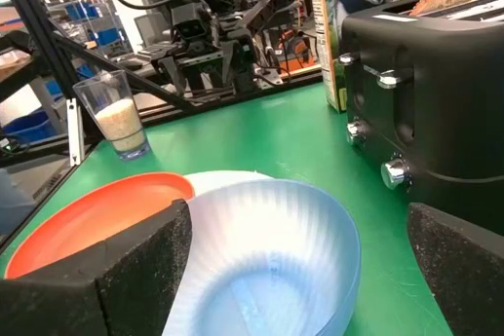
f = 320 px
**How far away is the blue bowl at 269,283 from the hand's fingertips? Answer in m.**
0.167 m

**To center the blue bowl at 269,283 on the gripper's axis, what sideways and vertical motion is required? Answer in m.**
0.009 m to the left and 0.126 m down

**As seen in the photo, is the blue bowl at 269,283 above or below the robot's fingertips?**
below

